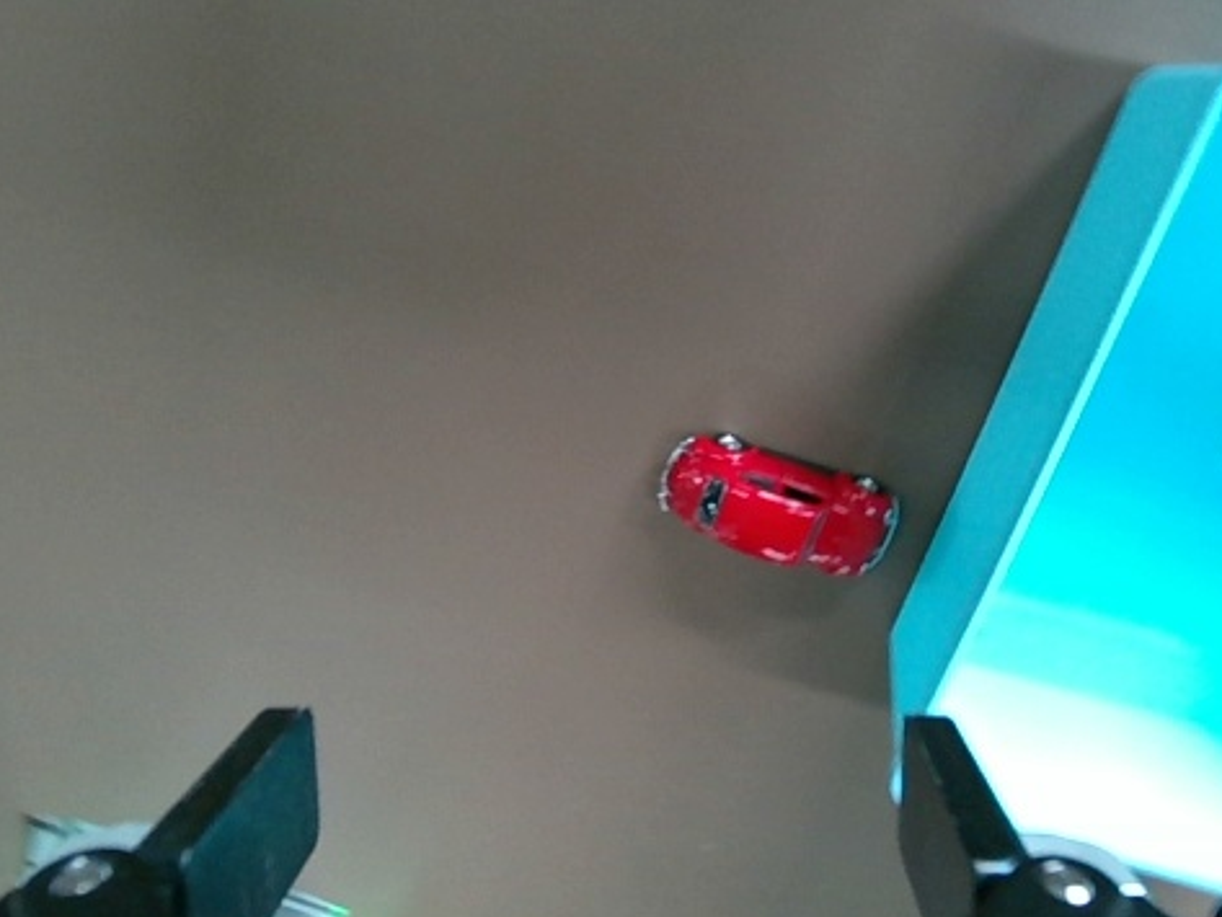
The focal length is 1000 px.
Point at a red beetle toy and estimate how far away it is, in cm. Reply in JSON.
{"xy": [784, 510], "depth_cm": 44.8}
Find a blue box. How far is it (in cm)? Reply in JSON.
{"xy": [1202, 616], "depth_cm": 49.3}
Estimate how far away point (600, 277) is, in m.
0.45
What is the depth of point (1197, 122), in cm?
31.2
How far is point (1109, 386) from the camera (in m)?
0.46
